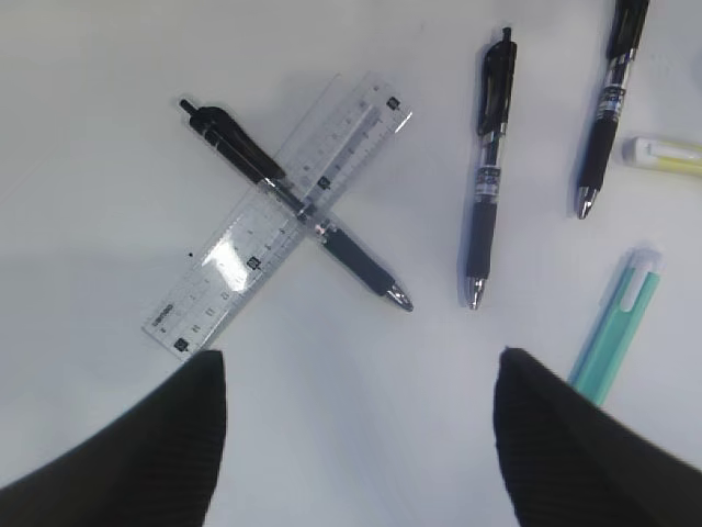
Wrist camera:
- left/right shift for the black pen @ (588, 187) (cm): right 12.0
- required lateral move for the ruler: left
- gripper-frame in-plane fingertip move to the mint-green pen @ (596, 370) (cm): right 12.1, down 8.6
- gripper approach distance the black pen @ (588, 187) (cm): 17.5
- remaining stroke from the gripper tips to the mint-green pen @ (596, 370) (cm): 13.5
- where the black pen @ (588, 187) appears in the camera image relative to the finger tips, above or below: above
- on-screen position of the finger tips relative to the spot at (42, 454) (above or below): above
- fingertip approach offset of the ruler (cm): 13.9
